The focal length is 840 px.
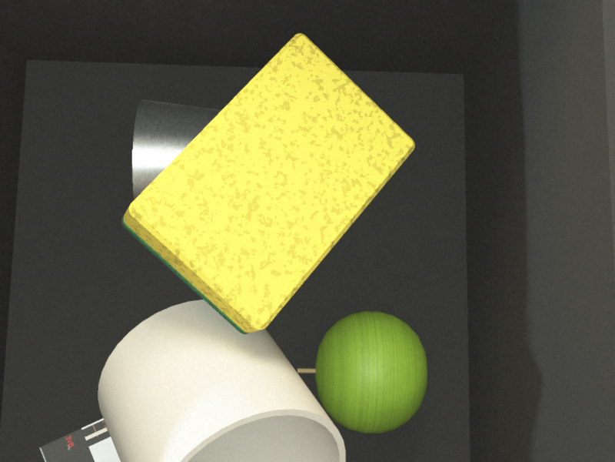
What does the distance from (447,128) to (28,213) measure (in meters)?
0.27

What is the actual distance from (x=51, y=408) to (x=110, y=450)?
0.09 m

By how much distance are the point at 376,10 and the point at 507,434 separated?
230mm

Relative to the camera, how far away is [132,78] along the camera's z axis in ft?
1.73

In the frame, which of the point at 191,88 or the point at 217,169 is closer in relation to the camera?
the point at 217,169

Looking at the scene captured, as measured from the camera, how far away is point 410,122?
0.53 m

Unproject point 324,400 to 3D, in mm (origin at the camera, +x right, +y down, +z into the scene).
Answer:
(9, 92, 457)

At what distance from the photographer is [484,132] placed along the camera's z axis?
0.48m

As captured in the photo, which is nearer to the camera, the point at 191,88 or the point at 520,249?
the point at 520,249

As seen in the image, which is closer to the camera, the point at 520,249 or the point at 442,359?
the point at 520,249

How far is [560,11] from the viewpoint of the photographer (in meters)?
0.36

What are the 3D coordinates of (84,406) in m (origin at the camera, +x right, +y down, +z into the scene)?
(-0.131, 0.103, 0.492)

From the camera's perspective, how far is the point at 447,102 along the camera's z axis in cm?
53.5

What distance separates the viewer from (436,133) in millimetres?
531

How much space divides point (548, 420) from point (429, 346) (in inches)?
5.82

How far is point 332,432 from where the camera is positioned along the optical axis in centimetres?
34.6

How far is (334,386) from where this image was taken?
44.6cm
